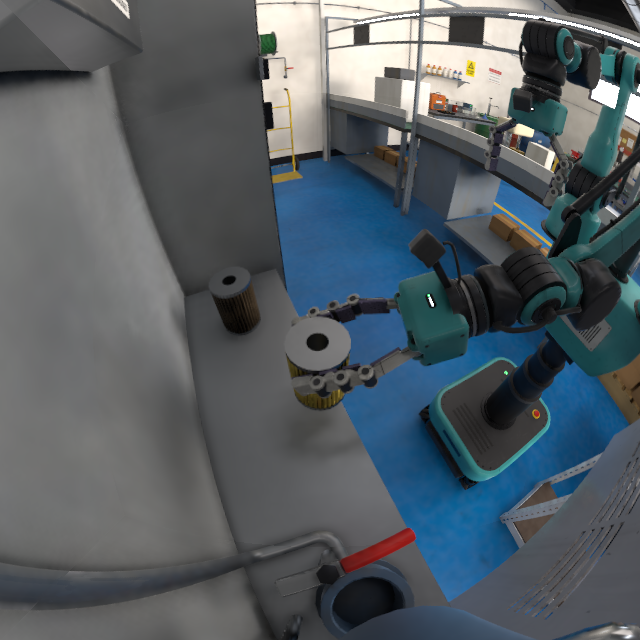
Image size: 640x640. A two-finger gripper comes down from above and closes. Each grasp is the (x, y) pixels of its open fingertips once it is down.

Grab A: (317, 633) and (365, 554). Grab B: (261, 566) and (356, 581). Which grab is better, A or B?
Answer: B

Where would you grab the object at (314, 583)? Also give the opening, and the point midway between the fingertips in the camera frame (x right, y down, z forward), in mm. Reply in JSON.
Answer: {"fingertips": [[300, 556], [317, 595]], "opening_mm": 39, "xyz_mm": [-9, 211, 172]}

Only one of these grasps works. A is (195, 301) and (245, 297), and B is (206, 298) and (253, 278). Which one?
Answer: B

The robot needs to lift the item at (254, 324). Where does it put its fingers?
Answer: [[208, 302], [258, 285]]

